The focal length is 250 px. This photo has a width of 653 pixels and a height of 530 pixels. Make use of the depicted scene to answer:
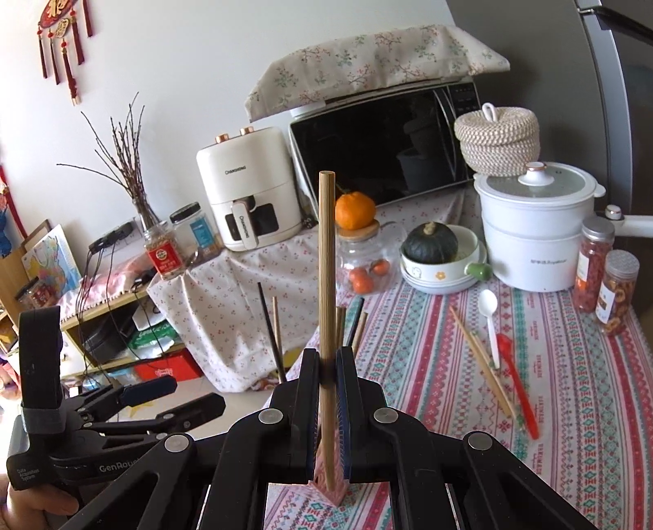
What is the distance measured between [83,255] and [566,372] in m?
1.53

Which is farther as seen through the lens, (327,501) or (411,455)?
(327,501)

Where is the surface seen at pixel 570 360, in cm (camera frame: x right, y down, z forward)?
(34.5, 12.3, 31.4)

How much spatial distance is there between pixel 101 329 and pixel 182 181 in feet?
1.97

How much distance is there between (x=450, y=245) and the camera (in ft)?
1.69

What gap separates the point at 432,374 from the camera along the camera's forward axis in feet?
1.31

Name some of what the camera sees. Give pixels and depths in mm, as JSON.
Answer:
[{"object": "white spoon", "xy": [490, 318], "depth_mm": 430}, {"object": "red utensil", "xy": [516, 379], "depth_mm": 332}, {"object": "wooden chopstick", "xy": [327, 261], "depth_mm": 122}]

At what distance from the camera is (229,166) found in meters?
0.67

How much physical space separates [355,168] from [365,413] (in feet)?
2.08

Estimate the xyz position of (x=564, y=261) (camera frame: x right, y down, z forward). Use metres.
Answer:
(0.384, -0.021, 0.379)

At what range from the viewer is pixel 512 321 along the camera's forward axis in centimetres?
42.1

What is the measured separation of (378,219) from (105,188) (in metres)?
0.99

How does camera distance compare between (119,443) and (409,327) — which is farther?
(409,327)

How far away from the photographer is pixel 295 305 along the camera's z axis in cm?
84.3

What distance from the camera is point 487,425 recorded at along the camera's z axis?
0.30 metres

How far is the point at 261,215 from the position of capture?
0.73 m

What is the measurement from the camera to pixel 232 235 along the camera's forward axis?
0.76 meters

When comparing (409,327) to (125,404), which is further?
(409,327)
